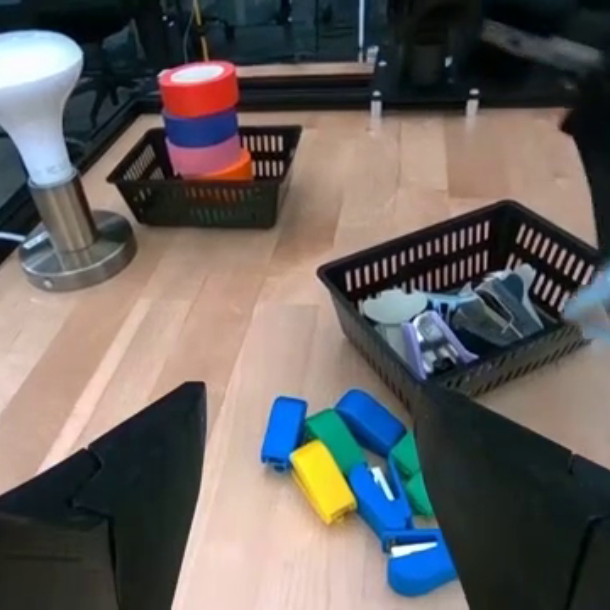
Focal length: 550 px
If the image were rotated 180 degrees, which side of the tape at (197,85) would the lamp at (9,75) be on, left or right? Right
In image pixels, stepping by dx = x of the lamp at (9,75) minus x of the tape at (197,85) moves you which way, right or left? Left
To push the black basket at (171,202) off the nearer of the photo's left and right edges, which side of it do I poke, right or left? Right
